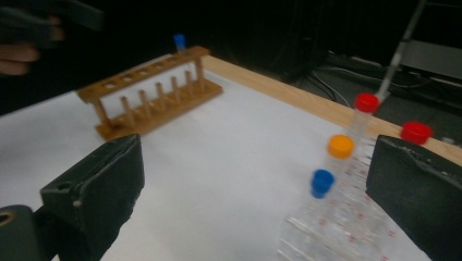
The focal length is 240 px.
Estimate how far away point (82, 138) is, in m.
0.40
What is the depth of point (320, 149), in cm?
36.6
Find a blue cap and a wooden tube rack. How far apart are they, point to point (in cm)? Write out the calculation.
Blue cap: pixel (323, 179), depth: about 17.8 cm
Wooden tube rack: pixel (140, 119), depth: about 41.0 cm
Offset across the image: about 23.3 cm
Depth offset = 41.0 - 17.8 = 23.2 cm
Total distance = sqrt(offset across the image^2 + depth offset^2) = sqrt(23.3^2 + 23.2^2) = 32.9 cm
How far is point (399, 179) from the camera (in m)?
0.07
